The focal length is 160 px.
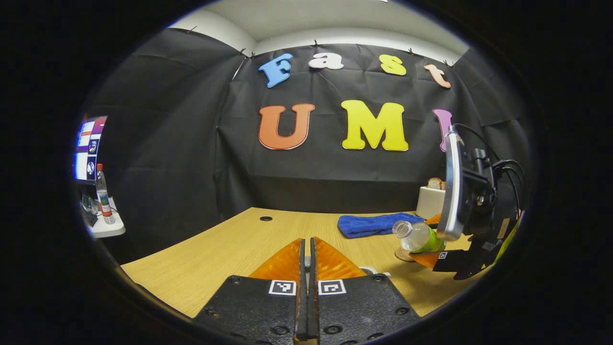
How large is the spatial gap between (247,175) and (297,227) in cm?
42.0

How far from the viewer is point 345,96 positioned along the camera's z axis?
69.7cm

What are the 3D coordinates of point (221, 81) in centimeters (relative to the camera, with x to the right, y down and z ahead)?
(-55.3, -69.8, 68.9)

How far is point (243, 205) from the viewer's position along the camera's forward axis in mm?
778

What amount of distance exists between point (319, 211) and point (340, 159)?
296 mm

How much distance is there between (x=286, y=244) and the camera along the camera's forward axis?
38.2 centimetres

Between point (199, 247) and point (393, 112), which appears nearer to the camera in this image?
point (199, 247)

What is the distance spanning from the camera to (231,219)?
527 millimetres

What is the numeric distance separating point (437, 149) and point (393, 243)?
0.62 m

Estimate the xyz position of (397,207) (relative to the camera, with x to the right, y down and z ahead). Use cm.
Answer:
(44.9, 17.5, 65.4)

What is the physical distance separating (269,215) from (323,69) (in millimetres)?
978

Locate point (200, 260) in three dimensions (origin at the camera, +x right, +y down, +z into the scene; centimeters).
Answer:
(-23.4, 20.9, 22.4)

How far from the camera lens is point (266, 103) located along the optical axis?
0.78 meters

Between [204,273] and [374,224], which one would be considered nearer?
[204,273]

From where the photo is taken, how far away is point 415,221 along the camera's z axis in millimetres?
427

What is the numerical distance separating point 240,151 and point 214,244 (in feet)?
1.90

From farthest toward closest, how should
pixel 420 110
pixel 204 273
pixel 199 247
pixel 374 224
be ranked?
pixel 420 110 → pixel 374 224 → pixel 199 247 → pixel 204 273

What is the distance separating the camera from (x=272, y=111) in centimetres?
76.6

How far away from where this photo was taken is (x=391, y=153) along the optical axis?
2.122ft

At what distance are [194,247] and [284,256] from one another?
340mm

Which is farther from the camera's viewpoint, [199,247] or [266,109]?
[266,109]

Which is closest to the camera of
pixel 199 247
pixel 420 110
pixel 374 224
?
pixel 199 247

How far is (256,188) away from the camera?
2.482 feet
